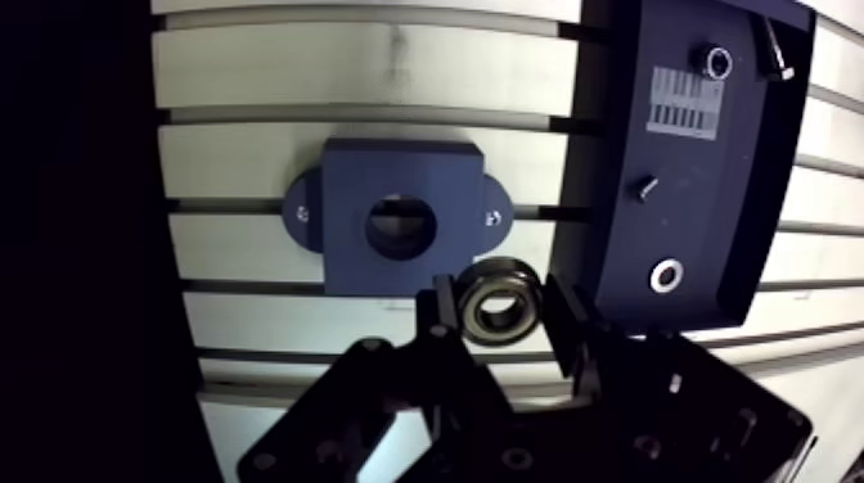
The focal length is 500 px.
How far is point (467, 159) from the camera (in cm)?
22.4
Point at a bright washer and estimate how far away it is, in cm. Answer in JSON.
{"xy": [666, 275], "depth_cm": 28.1}
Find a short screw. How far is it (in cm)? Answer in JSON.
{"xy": [642, 188], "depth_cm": 24.9}
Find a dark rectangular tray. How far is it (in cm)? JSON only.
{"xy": [701, 206], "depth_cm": 26.3}
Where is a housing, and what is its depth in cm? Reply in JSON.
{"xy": [349, 193], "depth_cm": 22.7}
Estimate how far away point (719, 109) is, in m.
0.236
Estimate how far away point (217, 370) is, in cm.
29.8
